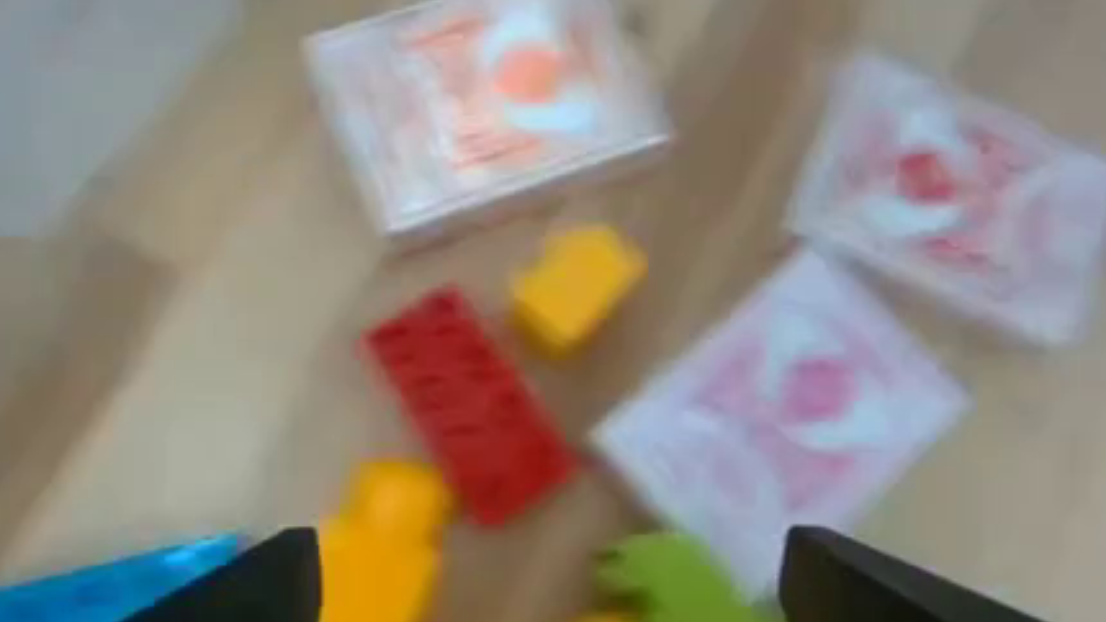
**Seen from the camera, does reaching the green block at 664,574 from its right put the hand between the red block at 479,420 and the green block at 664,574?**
No

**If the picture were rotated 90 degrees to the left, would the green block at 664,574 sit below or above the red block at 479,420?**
Above

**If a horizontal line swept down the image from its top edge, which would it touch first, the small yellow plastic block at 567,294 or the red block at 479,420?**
The small yellow plastic block

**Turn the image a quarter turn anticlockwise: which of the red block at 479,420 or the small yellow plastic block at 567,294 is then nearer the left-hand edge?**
The small yellow plastic block

